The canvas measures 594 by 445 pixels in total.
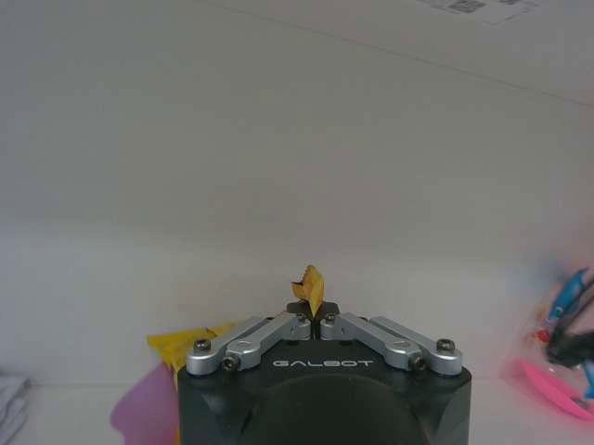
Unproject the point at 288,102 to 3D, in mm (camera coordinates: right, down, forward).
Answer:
(-4, -104, 308)

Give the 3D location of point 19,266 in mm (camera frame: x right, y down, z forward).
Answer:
(-228, 35, 300)

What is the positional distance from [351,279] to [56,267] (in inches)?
10.67

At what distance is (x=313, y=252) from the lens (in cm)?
35.7

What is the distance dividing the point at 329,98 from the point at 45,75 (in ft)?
0.72

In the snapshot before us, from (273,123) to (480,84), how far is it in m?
0.20

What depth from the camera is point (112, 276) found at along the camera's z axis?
0.32m

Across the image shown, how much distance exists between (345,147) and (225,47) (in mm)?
131

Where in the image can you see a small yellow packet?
(309, 286)

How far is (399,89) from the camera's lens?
0.33m

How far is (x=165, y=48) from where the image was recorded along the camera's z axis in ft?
0.90

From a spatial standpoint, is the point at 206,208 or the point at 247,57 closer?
the point at 247,57

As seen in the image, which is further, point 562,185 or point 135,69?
point 562,185

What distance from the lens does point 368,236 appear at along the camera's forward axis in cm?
36.7

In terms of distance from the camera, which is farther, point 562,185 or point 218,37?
point 562,185

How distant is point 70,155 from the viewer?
28.3cm

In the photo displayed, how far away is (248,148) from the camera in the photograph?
31.3cm

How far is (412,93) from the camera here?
332 mm
